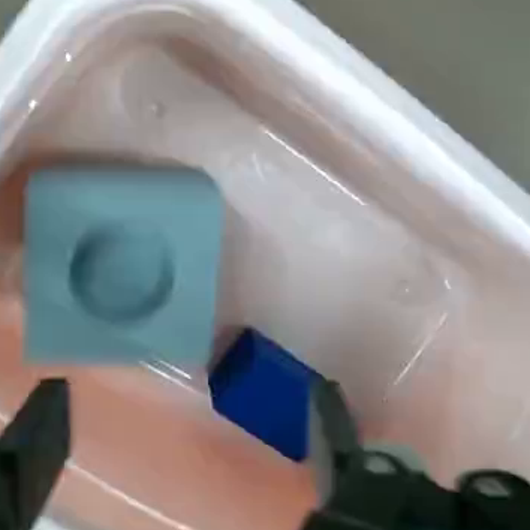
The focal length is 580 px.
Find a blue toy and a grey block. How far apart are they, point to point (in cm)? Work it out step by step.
Blue toy: pixel (265, 393), depth: about 36.0 cm
Grey block: pixel (123, 267), depth: about 31.2 cm
Gap in the image plane: about 11.5 cm
Depth gap = 36.0 - 31.2 = 4.8 cm
Straight-line distance = sqrt(gap in the image plane^2 + depth gap^2) = sqrt(11.5^2 + 4.8^2) = 12.5 cm
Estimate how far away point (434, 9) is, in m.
0.367
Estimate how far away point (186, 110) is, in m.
0.352
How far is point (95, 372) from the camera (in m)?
0.373
